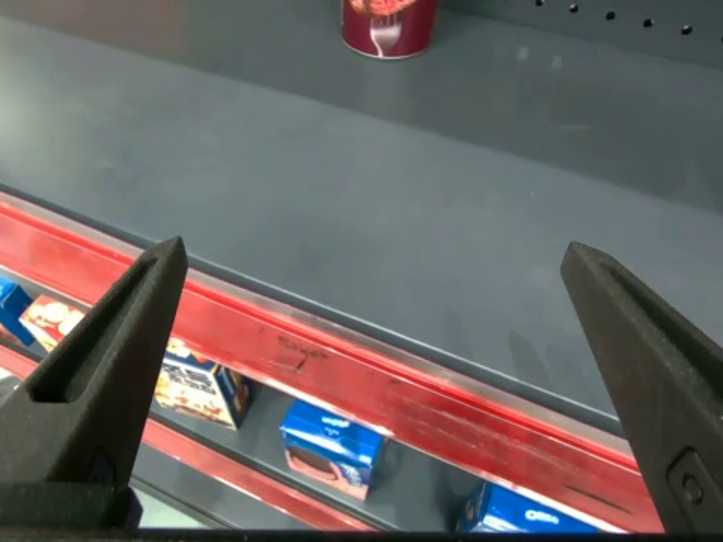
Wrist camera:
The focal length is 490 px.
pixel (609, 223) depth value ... 28 centimetres
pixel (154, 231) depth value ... 25 centimetres
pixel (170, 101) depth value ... 31 centimetres
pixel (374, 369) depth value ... 23 centimetres
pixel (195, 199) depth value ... 27 centimetres
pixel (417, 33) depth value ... 35 centimetres
